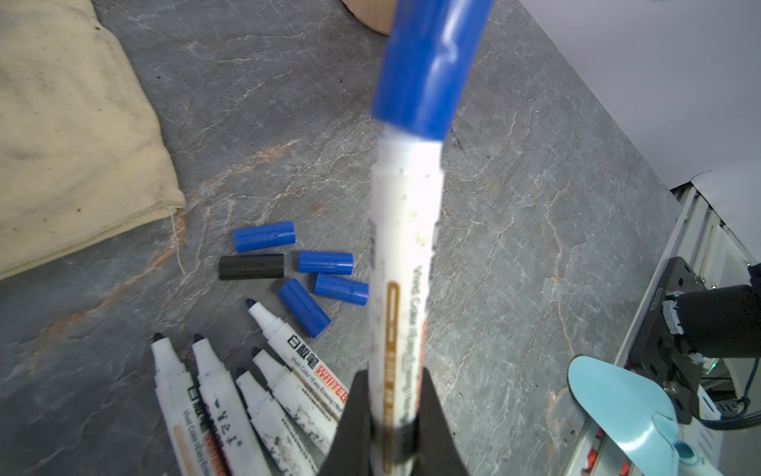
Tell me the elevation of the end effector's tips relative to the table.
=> 7.8cm
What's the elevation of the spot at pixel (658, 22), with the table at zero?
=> 9.3cm
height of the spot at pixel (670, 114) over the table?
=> 4.0cm
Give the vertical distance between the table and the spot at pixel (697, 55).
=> 9.9cm
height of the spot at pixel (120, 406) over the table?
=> 0.0cm
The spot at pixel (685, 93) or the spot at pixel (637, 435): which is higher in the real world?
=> the spot at pixel (685, 93)
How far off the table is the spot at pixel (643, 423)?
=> 2.1cm
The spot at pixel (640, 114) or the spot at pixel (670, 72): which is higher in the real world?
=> the spot at pixel (670, 72)
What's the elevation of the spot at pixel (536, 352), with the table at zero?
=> 0.0cm
